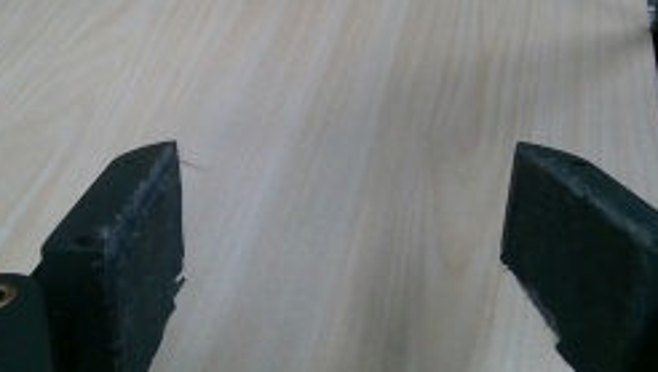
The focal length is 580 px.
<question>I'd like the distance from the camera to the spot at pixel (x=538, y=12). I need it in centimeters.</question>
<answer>26.9</answer>
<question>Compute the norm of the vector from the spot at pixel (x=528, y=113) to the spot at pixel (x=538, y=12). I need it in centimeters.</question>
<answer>6.6</answer>
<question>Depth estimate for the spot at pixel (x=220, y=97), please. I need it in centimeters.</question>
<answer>24.3</answer>
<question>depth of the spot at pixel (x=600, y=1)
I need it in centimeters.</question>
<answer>27.3</answer>
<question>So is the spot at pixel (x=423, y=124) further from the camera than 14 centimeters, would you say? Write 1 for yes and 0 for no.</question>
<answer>1</answer>
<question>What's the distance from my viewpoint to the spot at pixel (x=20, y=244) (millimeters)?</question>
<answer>203</answer>
